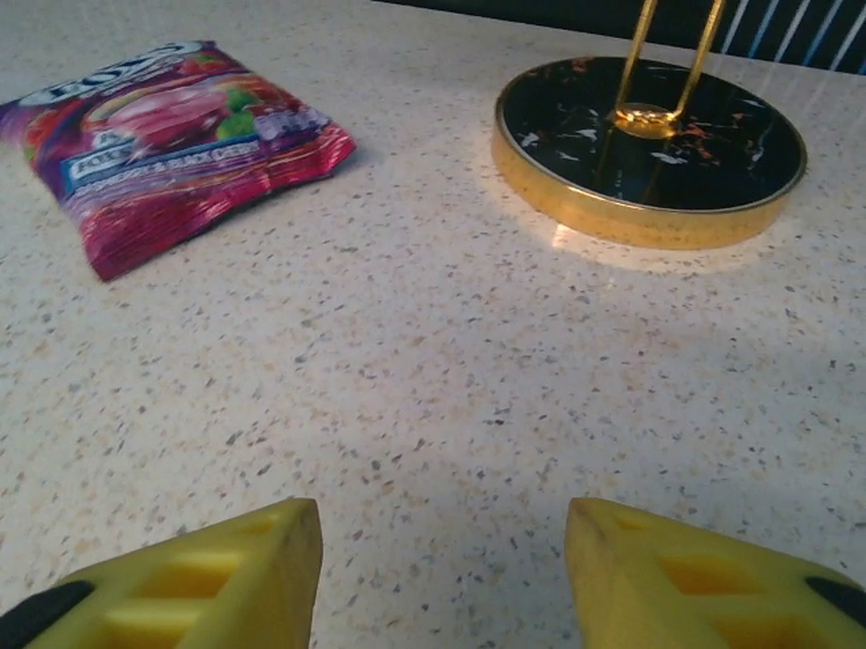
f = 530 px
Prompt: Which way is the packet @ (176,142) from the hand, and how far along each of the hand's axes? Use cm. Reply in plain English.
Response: Travel 11.4 cm to the left, 4.4 cm up and 17.1 cm forward.

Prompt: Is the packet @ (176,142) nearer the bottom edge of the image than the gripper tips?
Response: No.

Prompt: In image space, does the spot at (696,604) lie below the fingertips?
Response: Yes.

